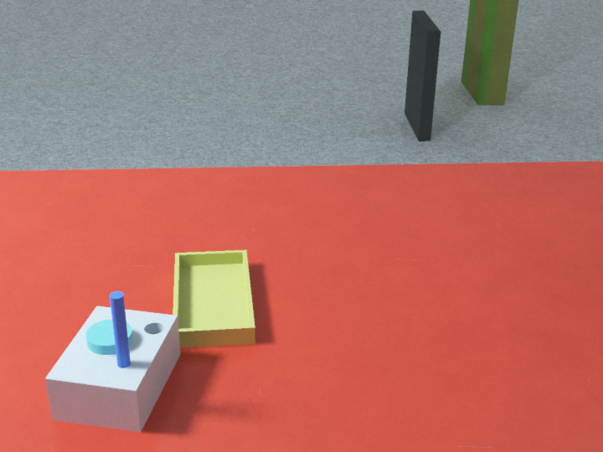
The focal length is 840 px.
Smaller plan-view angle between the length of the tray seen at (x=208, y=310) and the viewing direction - 7°
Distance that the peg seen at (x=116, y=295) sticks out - 6.9 cm
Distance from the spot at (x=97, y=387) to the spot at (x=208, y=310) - 18.6 cm
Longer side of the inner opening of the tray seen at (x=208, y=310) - 13.9 cm
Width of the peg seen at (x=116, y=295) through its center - 1.1 cm
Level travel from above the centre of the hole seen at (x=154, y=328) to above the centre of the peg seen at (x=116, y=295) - 5.5 cm
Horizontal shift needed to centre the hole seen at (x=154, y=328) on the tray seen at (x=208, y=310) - 11.5 cm
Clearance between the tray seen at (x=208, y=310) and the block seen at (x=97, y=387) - 0.8 cm
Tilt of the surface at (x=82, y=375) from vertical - 90°
